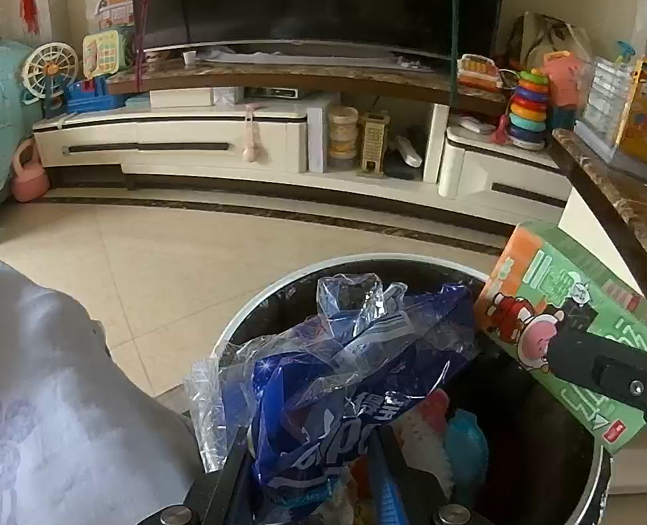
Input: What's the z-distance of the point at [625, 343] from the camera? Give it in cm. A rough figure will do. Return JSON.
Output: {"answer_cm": 10}
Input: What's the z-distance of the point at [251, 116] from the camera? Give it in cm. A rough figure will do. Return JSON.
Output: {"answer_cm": 113}
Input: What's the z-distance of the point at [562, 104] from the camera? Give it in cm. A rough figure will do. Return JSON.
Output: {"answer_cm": 94}
